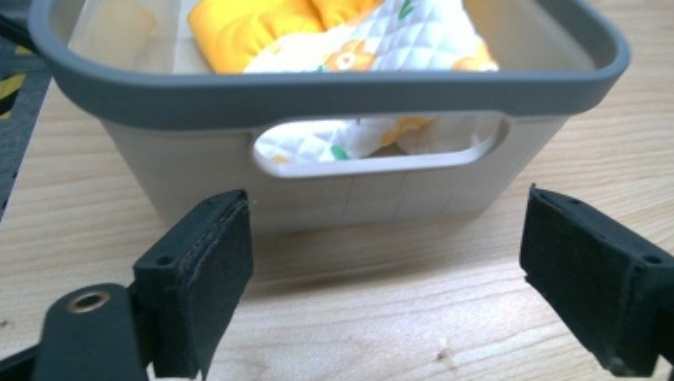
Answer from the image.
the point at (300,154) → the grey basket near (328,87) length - 7.9 centimetres
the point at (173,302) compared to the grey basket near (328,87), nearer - the point at (173,302)
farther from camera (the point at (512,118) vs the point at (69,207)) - the point at (69,207)
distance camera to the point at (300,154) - 17.6 centimetres
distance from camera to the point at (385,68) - 16.2 centimetres
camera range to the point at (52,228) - 16.2 centimetres
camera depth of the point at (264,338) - 14.4 centimetres
